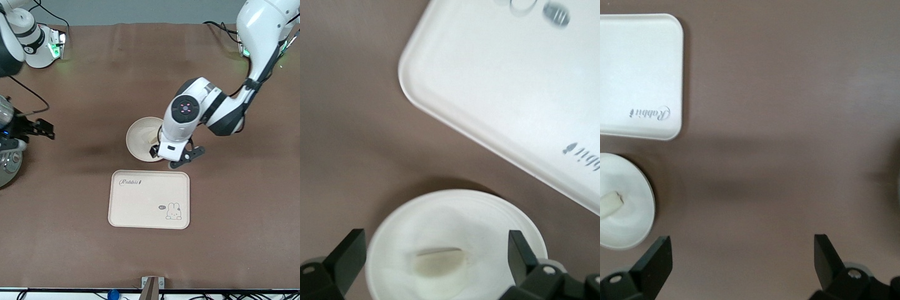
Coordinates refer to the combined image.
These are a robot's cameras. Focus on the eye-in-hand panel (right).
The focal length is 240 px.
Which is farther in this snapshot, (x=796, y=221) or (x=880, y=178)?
(x=796, y=221)

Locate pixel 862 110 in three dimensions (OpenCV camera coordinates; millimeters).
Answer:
(177, -62, 371)

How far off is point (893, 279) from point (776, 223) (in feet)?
1.137

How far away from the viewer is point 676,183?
473 millimetres

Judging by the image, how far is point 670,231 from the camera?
0.493m

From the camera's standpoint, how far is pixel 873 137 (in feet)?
1.224

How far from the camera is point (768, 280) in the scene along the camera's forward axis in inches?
17.82

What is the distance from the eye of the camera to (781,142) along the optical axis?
1.348 feet

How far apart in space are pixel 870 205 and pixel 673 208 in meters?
0.363

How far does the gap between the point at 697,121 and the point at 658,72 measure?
11.6cm

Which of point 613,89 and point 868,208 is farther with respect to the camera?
point 613,89

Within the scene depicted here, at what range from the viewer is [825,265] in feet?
0.397

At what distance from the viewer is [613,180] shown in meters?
0.507

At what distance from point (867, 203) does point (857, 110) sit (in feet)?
0.499

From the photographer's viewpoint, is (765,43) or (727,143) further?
(727,143)

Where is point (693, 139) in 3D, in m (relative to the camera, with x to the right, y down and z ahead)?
(-0.104, -0.019, 0.451)

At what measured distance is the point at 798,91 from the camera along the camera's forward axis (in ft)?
1.287
